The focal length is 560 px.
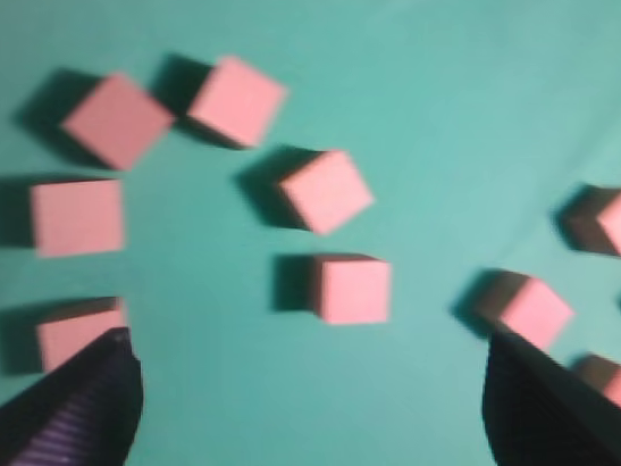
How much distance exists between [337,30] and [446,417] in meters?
0.228

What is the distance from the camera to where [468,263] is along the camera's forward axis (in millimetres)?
324

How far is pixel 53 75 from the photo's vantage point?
256 mm

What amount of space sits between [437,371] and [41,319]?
0.696 feet

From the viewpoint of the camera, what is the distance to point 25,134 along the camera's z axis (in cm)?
25.5

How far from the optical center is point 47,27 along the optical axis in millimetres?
253

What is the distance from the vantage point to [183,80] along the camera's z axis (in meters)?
0.270

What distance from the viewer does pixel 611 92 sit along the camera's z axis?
1.116ft

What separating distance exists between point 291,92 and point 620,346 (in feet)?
0.856

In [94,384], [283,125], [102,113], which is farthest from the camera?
[283,125]

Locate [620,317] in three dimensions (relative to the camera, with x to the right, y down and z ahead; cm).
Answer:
(19.5, 5.3, 35.6)

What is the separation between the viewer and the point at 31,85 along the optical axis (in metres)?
0.254

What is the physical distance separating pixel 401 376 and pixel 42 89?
23.8cm

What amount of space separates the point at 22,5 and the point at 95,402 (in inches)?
8.71

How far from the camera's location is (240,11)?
0.897ft

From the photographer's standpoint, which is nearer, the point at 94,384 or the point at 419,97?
the point at 94,384

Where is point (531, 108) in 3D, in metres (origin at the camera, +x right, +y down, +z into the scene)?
(0.131, -0.074, 0.327)

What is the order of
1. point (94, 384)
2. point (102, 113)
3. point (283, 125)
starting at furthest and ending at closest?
point (283, 125)
point (102, 113)
point (94, 384)

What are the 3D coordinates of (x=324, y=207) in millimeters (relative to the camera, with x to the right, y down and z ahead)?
(7, -12, 265)

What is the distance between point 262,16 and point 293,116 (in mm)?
52

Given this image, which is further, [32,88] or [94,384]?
[32,88]

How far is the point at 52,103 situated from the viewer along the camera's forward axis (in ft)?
0.842

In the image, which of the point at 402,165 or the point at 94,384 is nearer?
the point at 94,384
